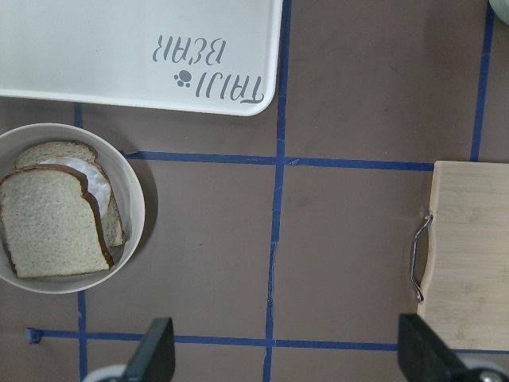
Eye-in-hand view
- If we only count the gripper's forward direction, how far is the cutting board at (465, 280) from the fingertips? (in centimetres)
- approximately 28.9 centimetres
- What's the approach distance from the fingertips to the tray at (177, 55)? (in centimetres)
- approximately 29.0 centimetres
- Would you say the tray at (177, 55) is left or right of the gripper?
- left
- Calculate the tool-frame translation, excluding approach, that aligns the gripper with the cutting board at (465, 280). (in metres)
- right 0.246 metres, then down 0.085 metres
